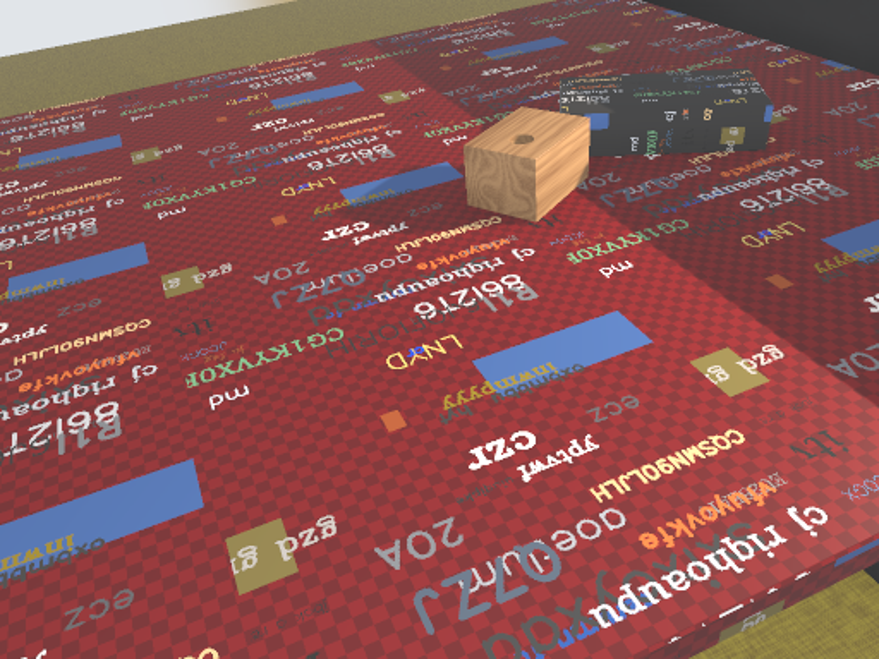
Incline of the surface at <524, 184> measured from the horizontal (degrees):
90
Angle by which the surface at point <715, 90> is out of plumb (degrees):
90
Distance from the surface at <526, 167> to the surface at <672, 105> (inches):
8
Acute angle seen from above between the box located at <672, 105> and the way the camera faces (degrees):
80
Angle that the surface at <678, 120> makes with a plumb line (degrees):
0
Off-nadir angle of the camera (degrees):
53
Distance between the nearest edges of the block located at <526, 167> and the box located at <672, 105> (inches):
1
